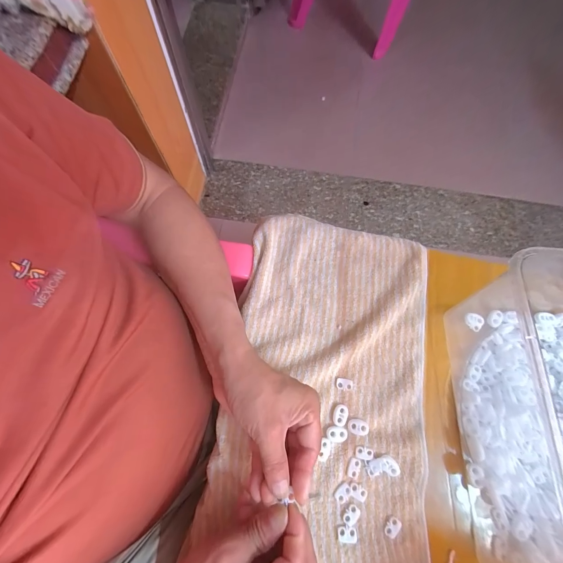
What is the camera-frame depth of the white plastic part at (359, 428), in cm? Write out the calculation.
Edge pixels: (347, 427), (369, 427)
True size parallel to the image plane ~ 2.4 cm
Apparent size = 369 - 347 = 22 px
Focal length ~ 270 px
Depth = focal length * true size / apparent size = 270 * 2.4 / 22 = 29.5 cm
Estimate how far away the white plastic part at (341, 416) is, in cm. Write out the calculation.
Edge pixels: (340, 404), (340, 427)
True size parallel to the image plane ~ 2.6 cm
Apparent size = 427 - 404 = 23 px
Depth = focal length * true size / apparent size = 270 * 2.6 / 23 = 30.5 cm
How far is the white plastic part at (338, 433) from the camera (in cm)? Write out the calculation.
Edge pixels: (326, 434), (347, 434)
True size parallel to the image plane ~ 2.4 cm
Apparent size = 347 - 326 = 21 px
Depth = focal length * true size / apparent size = 270 * 2.4 / 21 = 30.9 cm
